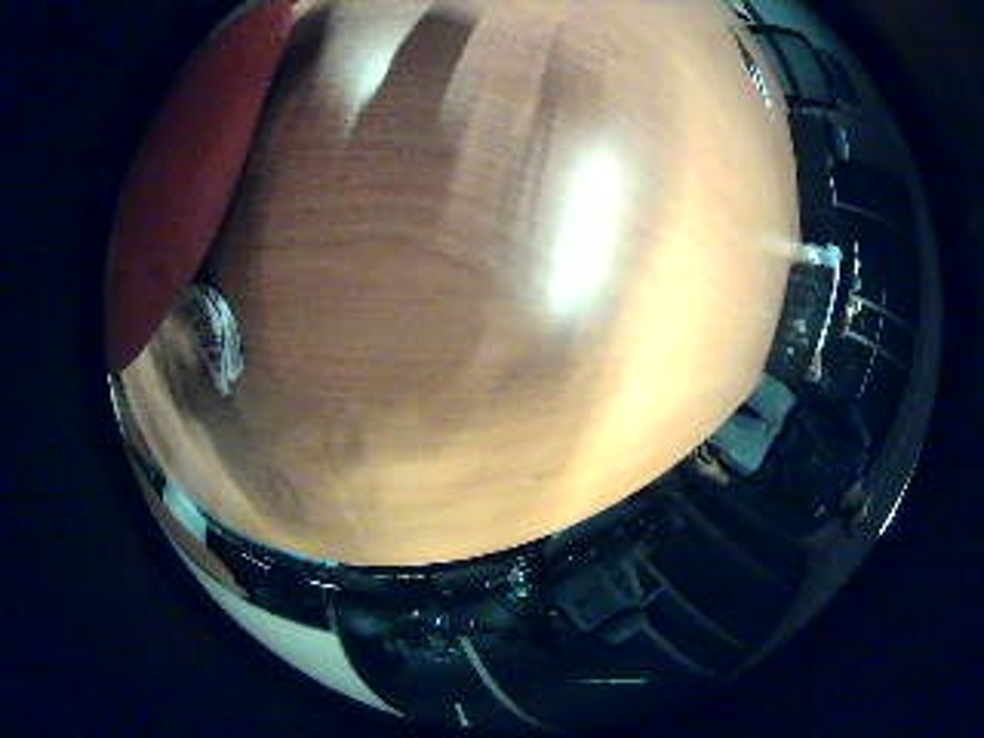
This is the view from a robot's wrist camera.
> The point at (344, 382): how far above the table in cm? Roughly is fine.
Its height is 0 centimetres.
